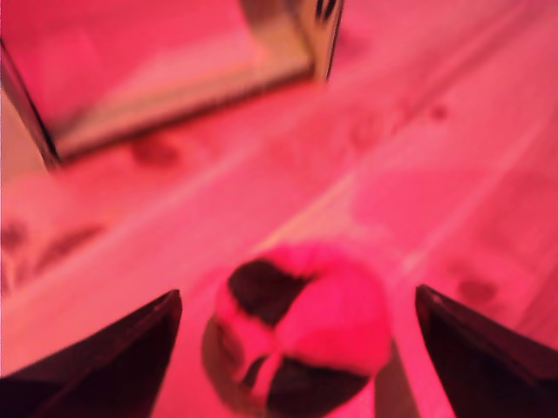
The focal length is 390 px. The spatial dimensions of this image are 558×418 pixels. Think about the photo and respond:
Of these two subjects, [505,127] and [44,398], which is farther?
[505,127]

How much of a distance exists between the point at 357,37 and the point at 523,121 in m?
0.122

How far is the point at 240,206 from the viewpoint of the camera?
7.83 inches

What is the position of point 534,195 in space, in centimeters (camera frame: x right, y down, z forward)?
(13.6, -0.9, 21.2)

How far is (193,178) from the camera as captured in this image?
0.675 feet

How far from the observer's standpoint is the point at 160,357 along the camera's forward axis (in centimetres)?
11.2

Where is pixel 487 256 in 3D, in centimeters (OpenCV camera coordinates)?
(10.0, 2.1, 19.1)

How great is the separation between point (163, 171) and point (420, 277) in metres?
0.139

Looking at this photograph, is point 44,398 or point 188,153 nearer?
point 44,398

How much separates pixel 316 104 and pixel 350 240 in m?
0.094

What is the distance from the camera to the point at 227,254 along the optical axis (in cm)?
18.5

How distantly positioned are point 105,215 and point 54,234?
0.023 m

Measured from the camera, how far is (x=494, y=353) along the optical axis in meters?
0.086

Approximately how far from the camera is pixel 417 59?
0.885ft

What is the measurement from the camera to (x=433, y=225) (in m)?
0.199

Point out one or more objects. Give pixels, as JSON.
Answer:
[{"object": "footbag", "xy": [301, 331]}]

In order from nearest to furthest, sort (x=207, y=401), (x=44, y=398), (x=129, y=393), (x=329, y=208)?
(x=44, y=398) < (x=129, y=393) < (x=207, y=401) < (x=329, y=208)

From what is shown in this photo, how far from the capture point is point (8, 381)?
61 mm
